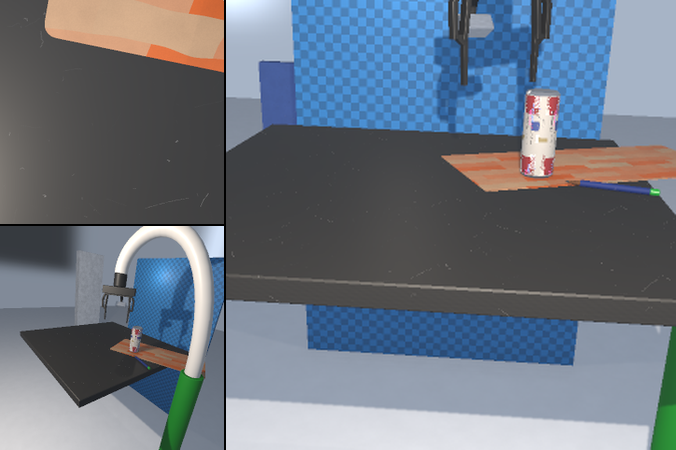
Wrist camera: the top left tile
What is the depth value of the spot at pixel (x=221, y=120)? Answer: It's about 0.267 m away.
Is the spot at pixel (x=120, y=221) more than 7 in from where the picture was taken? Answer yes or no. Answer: yes
